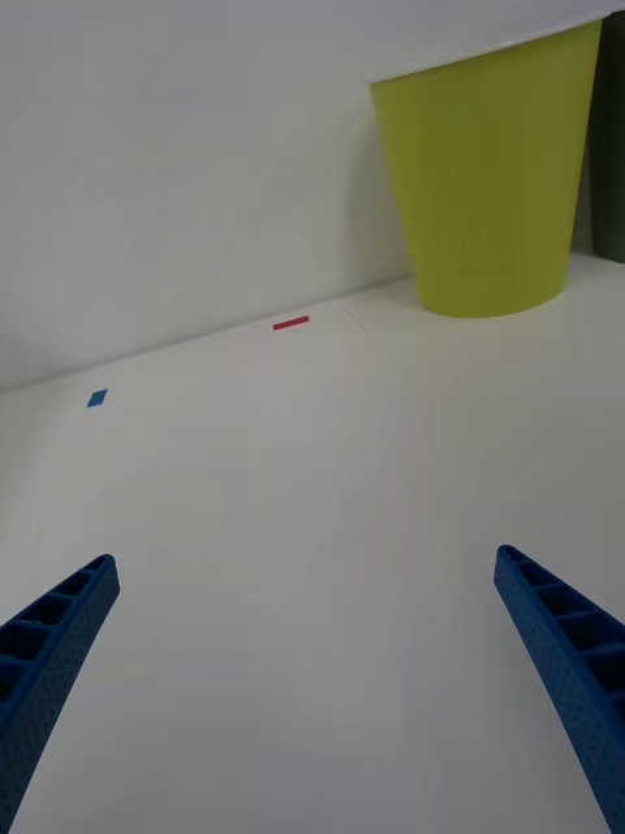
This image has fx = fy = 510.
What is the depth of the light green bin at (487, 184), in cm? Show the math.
Real size ≈ 23.1 cm
Edge pixels: (484, 54), (544, 302)
Size in pixels = √((544 − 484)² + (302 − 54)²) = 255 px
Distance = focal length × real size ÷ size in pixels = 510 × 23.1 ÷ 255 = 46.2 cm
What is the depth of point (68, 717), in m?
0.242
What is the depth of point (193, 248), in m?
0.614
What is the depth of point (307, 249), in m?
0.635
